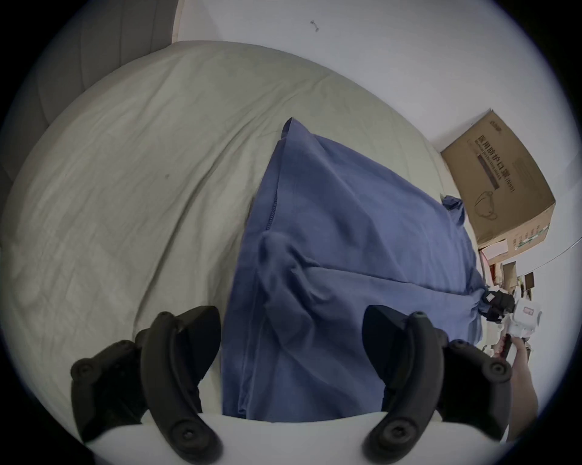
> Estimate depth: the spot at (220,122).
Approximately 0.16 meters.
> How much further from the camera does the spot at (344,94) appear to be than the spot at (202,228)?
Approximately 0.23 meters.
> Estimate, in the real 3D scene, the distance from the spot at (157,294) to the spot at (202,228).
Approximately 0.06 meters.
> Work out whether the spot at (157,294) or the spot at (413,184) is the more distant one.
The spot at (413,184).
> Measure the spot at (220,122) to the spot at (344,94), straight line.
Approximately 0.38 meters.
